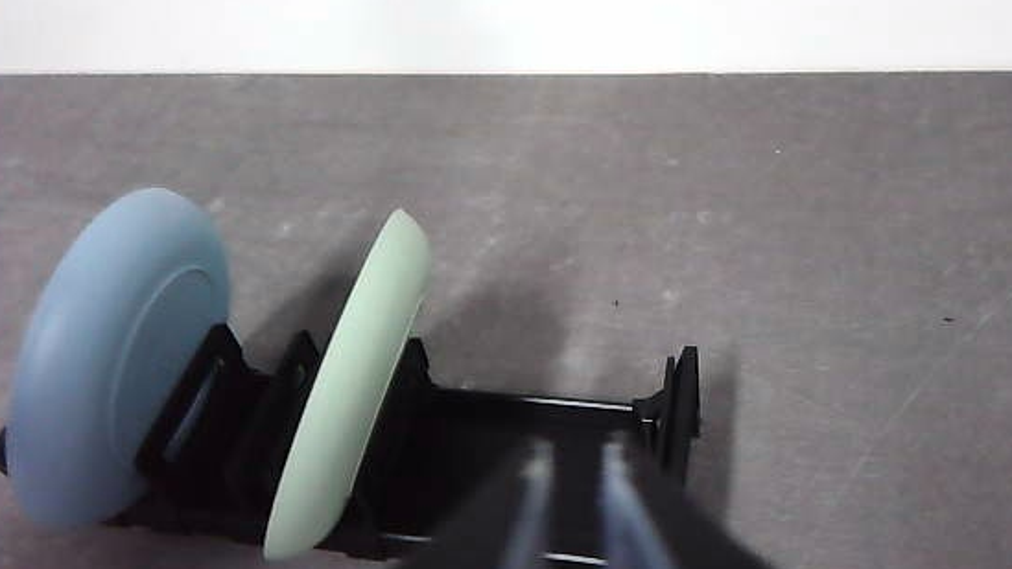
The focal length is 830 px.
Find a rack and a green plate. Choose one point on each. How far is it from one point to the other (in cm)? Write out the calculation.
Rack: at (528, 411), depth ≈ 53.5 cm
Green plate: at (353, 382), depth ≈ 36.6 cm
Offset in the image plane ≈ 7.6 cm
Depth offset = 53.5 - 36.6 = 16.9 cm
Total distance = √(offset in the image plane² + depth offset²) = √(7.6² + 16.9²) = 18.5 cm
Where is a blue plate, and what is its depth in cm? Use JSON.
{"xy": [113, 356], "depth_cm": 41.5}
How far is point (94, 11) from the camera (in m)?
0.849
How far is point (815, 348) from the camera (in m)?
0.560
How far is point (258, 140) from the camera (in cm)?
78.2
